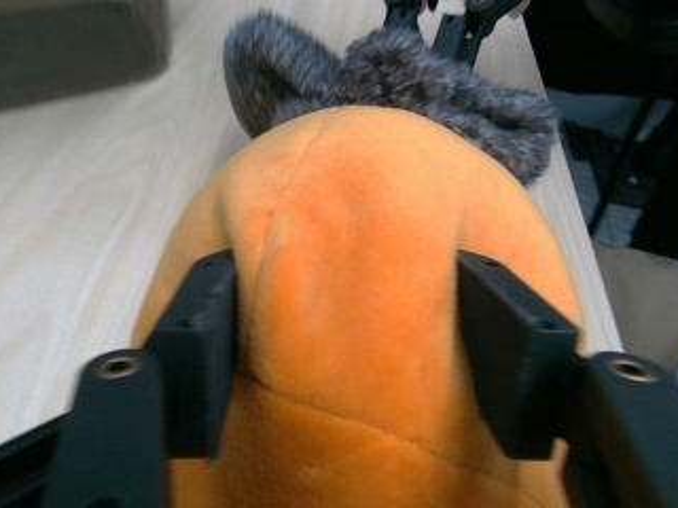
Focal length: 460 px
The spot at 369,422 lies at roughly 86 mm from the camera.
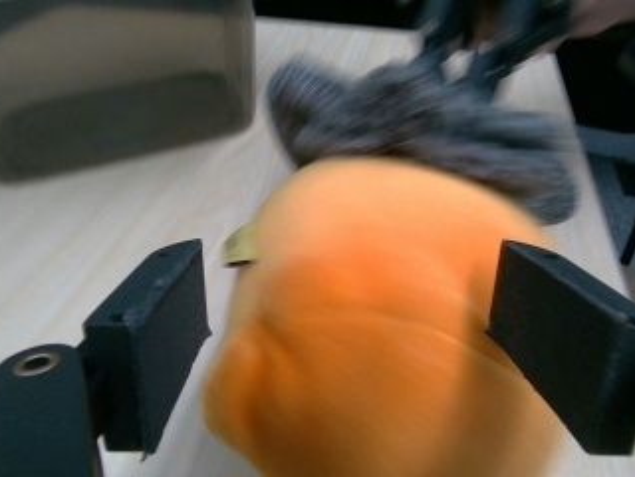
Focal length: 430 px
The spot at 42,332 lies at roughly 213 mm from the camera.
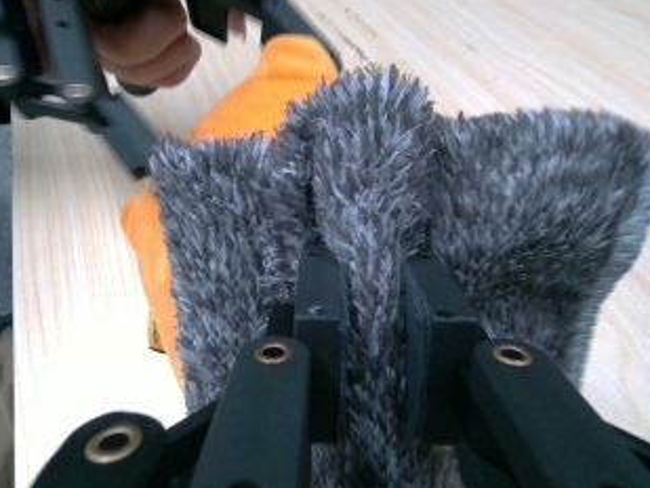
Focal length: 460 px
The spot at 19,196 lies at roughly 279 mm from the camera.
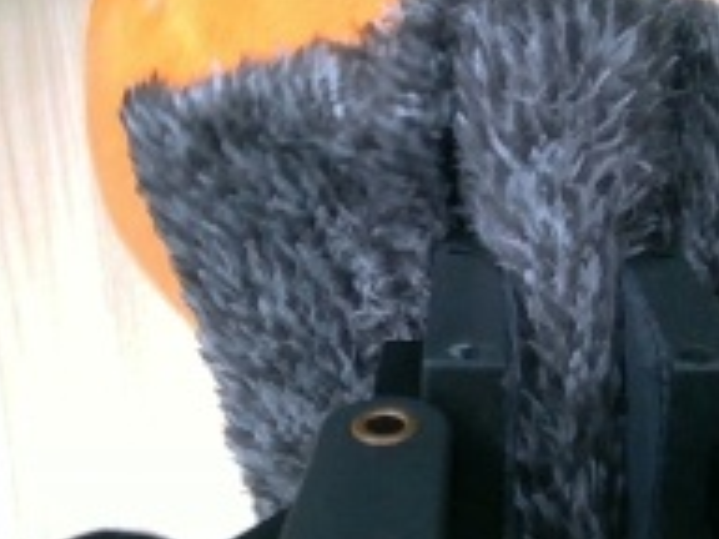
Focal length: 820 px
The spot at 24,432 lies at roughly 209 mm from the camera.
